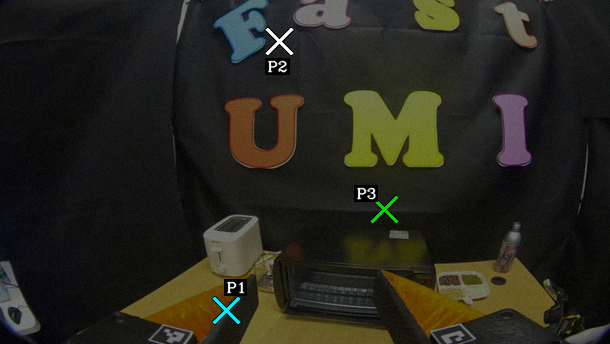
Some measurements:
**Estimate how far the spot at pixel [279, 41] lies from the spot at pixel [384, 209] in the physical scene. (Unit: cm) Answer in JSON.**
{"estimate_cm": 77.5}

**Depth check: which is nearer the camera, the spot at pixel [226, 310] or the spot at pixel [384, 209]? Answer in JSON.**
{"estimate": "spot at pixel [226, 310]"}

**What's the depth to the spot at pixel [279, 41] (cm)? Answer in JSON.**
{"estimate_cm": 80.4}

